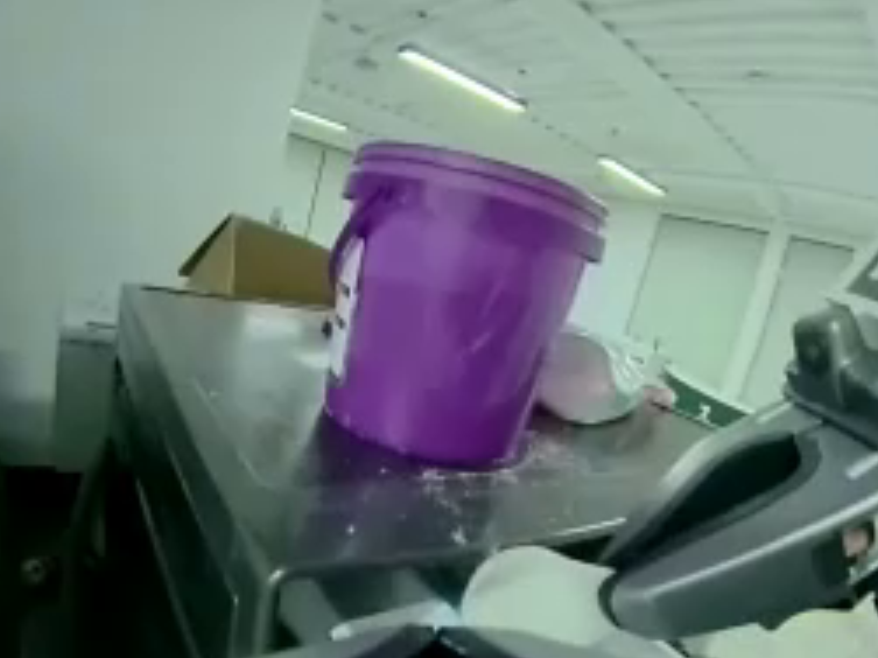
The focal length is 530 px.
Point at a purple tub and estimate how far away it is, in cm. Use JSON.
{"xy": [463, 257], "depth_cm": 26.6}
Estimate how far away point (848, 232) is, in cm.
455.9
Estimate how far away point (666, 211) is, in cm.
620.7
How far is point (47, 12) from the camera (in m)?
1.01
